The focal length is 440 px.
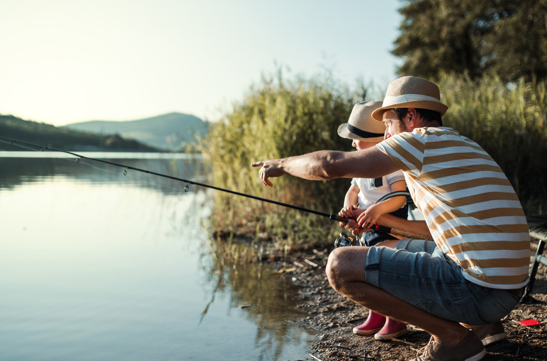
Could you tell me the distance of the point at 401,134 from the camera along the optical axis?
193 cm

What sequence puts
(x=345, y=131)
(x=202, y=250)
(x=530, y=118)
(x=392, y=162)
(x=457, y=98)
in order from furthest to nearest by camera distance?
(x=457, y=98)
(x=530, y=118)
(x=202, y=250)
(x=345, y=131)
(x=392, y=162)

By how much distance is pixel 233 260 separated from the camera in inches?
199

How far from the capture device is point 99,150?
1630 inches

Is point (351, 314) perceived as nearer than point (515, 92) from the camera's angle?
Yes

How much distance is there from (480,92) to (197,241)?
6648mm

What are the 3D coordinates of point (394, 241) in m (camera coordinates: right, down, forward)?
(0.72, 0.36, 2.58)

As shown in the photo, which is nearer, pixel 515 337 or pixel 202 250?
pixel 515 337

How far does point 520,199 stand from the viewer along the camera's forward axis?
21.7 feet

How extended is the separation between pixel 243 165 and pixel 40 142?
2574cm

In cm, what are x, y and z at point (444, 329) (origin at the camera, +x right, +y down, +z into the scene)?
(81, 70, 205)

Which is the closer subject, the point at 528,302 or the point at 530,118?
the point at 528,302

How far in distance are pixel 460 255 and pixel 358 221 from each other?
2.39 feet

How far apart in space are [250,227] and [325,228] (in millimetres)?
1327

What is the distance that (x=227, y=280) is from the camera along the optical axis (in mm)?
4351

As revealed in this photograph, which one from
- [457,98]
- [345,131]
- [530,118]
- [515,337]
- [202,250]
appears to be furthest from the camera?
[457,98]

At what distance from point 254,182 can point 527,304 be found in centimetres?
422

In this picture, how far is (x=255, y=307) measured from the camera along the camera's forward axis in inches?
139

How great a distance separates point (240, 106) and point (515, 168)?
4594mm

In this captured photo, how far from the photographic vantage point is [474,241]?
1875 mm

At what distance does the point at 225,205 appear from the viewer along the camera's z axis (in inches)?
269

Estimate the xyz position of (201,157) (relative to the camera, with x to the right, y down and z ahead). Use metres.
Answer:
(-1.42, -0.46, 8.67)

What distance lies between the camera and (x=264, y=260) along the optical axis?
5.02 metres
